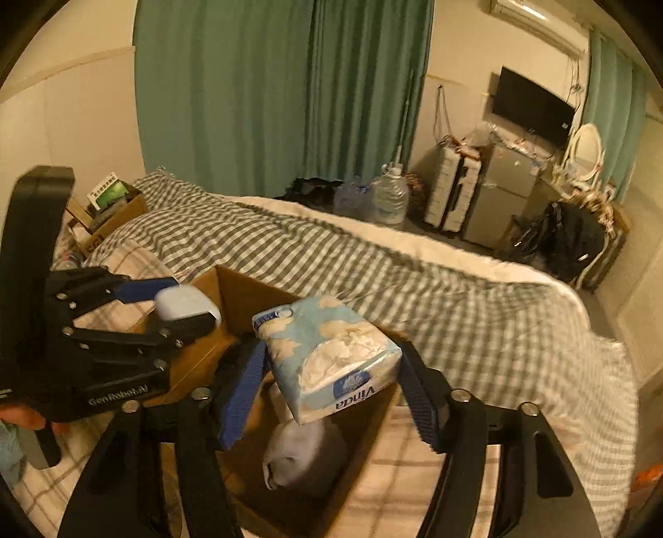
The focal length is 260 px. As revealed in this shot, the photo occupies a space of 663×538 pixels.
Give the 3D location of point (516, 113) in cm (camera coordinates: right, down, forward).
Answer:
(140.5, -124.9, 123.9)

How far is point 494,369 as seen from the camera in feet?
0.735

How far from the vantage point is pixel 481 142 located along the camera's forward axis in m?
1.448

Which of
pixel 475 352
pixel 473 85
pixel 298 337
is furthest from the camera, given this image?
pixel 473 85

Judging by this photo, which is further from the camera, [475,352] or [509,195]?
[509,195]

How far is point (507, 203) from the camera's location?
1.441 m

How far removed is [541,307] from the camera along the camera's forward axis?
259 millimetres

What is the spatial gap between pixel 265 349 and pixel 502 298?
34.9cm

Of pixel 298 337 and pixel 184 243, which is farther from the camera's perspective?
pixel 184 243

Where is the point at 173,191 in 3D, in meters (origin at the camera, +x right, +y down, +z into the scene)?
(-0.416, -0.227, 0.551)

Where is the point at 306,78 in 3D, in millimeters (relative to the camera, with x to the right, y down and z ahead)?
(-209, -1635, 1617)

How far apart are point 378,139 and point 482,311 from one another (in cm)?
200.4

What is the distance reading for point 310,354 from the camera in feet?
0.342

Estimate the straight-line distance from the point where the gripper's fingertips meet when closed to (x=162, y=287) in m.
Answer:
0.147

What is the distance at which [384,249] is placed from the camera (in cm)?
45.8

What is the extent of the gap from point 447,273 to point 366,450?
1.063 feet

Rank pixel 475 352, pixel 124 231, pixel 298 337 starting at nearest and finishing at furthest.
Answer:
1. pixel 298 337
2. pixel 475 352
3. pixel 124 231

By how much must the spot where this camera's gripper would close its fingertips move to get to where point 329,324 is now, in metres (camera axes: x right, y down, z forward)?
(-0.002, -0.015, -0.012)

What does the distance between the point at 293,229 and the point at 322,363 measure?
356mm

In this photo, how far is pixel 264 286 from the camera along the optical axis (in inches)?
9.53

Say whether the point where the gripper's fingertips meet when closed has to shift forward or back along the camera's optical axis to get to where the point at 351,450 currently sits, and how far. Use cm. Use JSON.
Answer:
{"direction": "forward", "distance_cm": 6.5}

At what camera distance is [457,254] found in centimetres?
57.0

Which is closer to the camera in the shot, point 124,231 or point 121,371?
point 121,371

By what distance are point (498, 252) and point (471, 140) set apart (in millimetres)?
898

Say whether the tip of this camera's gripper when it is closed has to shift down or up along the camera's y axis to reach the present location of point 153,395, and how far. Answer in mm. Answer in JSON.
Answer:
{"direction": "down", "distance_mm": 23}

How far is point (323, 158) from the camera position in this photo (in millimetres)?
2119
